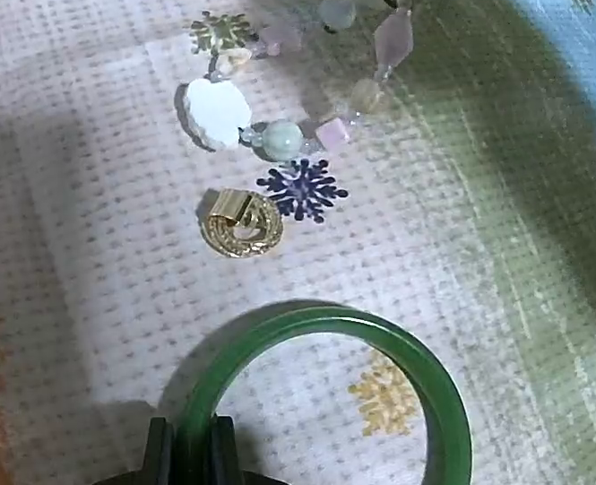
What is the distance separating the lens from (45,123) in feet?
0.45

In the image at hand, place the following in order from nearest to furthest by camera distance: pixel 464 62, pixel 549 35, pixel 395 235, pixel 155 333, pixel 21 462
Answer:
pixel 21 462
pixel 155 333
pixel 395 235
pixel 464 62
pixel 549 35

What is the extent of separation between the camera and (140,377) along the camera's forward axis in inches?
4.65

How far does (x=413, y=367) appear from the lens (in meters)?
0.14

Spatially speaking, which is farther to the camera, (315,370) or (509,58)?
(509,58)

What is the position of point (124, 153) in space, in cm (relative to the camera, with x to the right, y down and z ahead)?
(-4.5, -2.4, 13.9)

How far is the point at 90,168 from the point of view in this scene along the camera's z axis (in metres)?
0.14

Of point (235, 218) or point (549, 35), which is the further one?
point (549, 35)

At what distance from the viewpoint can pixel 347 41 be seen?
17.6 cm

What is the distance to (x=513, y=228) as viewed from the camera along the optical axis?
0.545 ft

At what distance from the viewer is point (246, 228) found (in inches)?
5.53

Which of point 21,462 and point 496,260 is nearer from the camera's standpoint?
point 21,462

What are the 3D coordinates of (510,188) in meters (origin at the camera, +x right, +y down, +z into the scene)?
(0.070, -0.019, 0.172)

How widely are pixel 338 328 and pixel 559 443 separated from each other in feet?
0.26

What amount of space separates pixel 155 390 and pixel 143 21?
0.11 metres

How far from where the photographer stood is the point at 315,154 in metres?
0.15

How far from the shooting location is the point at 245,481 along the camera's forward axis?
0.09 m

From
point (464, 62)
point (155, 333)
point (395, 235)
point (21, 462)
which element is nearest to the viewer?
point (21, 462)

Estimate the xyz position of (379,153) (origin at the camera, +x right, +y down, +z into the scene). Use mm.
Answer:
(25, -26, 161)

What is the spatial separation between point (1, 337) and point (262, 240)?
69mm

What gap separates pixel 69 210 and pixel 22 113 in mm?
35

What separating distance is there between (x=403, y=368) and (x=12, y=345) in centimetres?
9.6

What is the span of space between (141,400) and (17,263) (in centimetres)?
4.5
